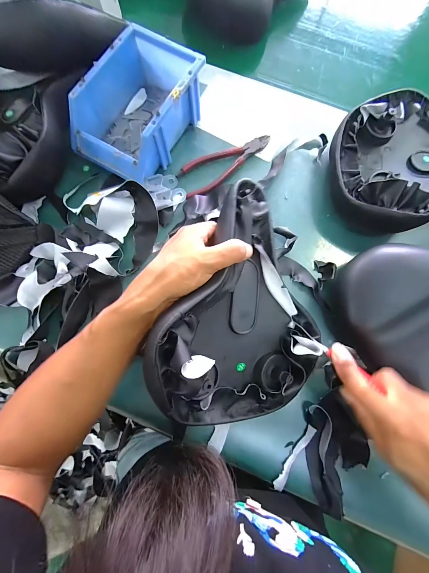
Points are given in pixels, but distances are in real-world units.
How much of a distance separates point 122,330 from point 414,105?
1.507 ft

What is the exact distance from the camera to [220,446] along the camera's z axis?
29.3 cm

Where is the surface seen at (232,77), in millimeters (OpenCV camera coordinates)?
(30, -346, 418)

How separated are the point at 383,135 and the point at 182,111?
0.279 meters

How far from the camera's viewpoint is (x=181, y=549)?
140 mm

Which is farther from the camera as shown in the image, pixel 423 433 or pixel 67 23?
pixel 67 23

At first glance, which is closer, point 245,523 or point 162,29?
point 245,523

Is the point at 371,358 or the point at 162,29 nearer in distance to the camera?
the point at 371,358

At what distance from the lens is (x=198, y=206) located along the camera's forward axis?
1.134 feet

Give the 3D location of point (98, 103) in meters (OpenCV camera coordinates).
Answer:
(-0.162, -0.254, 0.351)

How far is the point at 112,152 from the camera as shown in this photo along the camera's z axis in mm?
337

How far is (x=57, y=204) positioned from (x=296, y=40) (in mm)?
509

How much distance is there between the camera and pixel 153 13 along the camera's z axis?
1.642 ft

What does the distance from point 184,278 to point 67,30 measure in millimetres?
380

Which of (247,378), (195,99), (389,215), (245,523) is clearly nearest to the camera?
(245,523)

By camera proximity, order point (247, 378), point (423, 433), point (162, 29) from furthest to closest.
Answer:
point (162, 29)
point (247, 378)
point (423, 433)

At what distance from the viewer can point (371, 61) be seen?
0.439 meters

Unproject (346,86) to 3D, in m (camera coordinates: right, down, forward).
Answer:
(0.220, -0.333, 0.421)

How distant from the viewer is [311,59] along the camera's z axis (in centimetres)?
44.5

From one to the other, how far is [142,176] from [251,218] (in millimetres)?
176

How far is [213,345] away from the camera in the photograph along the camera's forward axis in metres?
0.247

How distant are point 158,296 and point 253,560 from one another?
18.5 centimetres

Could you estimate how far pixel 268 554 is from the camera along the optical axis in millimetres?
156
